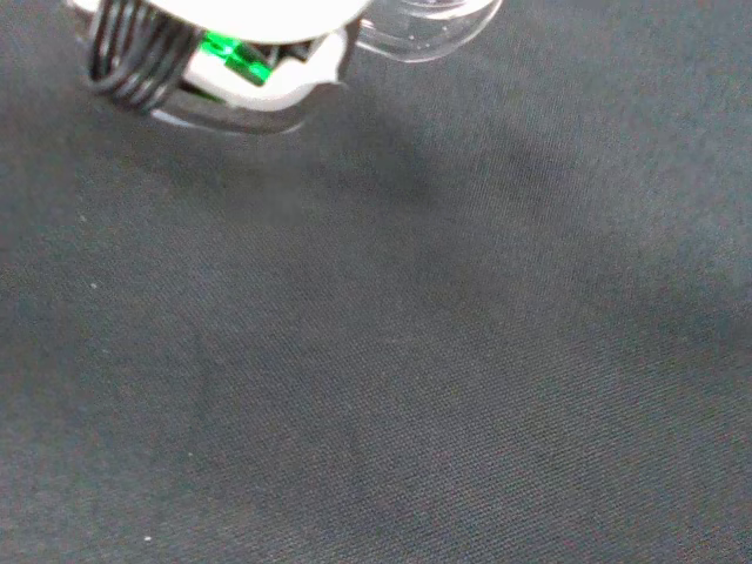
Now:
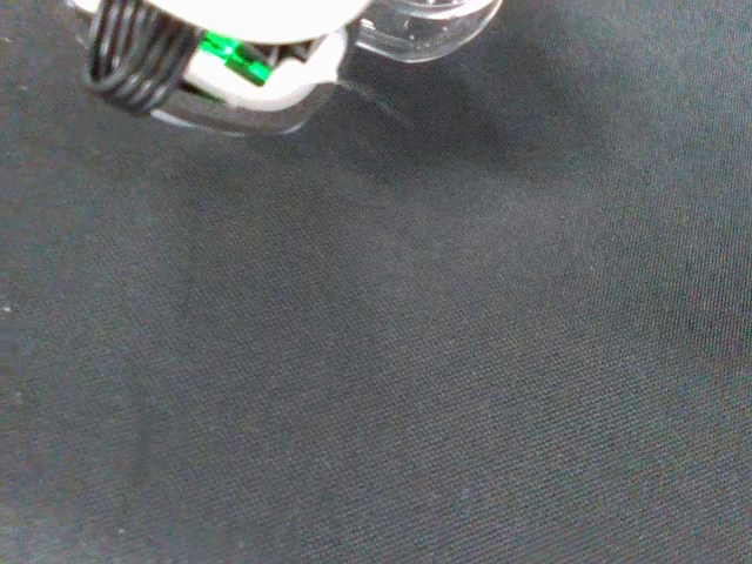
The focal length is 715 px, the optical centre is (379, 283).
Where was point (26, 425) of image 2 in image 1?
[112, 375]
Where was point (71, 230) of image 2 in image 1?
[141, 224]
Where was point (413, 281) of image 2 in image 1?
[414, 264]
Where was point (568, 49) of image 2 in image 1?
[538, 78]
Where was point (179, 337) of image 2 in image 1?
[229, 307]
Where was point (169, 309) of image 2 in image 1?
[221, 285]
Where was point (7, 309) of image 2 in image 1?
[94, 285]
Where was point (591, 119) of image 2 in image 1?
[557, 134]
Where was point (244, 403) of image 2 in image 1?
[282, 359]
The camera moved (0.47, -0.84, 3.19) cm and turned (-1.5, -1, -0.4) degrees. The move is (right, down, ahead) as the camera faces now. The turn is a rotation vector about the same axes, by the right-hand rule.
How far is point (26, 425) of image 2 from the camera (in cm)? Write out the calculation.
In image 1: (112, 375)
Lens distortion: small
With the camera's turn undone = (112, 375) rotated by (1.5, 1, 0.4) degrees = (126, 354)
Disparity in x = 126 − 26 = 100 px
Pixels from centre = 126 − 379 = -253 px
Depth = (focal length × move right − pixels from centre × move ahead) ÷ disparity = (715 × 0.47 − (-253) × 3.19) ÷ 100 = (336.05 − (-807.07)) ÷ 100 = 1143.12 ÷ 100 = 11.4 cm
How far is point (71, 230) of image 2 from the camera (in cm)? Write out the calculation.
In image 1: (141, 224)
Lens distortion: small
With the camera's turn undone = (141, 224) rotated by (1.5, 1, 0.4) degrees = (155, 204)
Disparity in x = 155 − 71 = 84 px
Pixels from centre = 155 − 379 = -224 px
Depth = (focal length × move right − pixels from centre × move ahead) ÷ disparity = (715 × 0.47 − (-224) × 3.19) ÷ 84 = (336.05 − (-714.56)) ÷ 84 = 1050.61 ÷ 84 = 12.5 cm
